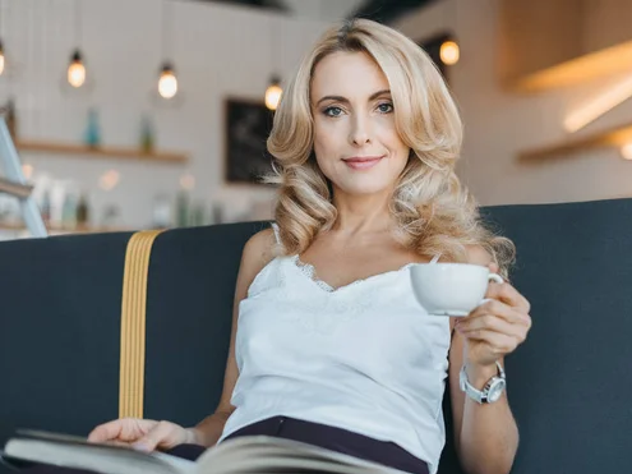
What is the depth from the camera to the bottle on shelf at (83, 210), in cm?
604.7
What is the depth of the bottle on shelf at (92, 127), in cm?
608.2
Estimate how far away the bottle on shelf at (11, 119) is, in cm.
581.6
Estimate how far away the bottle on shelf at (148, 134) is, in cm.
623.0
